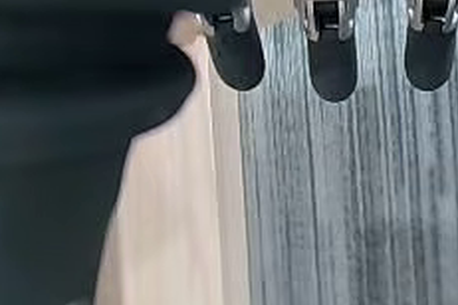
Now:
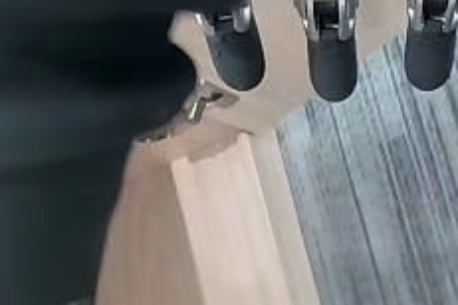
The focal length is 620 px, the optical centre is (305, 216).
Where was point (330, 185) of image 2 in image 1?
[284, 116]
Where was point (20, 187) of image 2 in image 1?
on the gripper
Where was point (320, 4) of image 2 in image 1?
on the gripper
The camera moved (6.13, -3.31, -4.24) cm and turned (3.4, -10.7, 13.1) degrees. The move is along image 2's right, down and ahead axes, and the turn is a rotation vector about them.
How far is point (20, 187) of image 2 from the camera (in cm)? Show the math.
In image 1: it moves with the camera, so can't triangulate
Estimated depth ≈ 6.3 cm
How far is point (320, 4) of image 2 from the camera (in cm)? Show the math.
In image 1: it moves with the camera, so can't triangulate
Estimated depth ≈ 15.5 cm
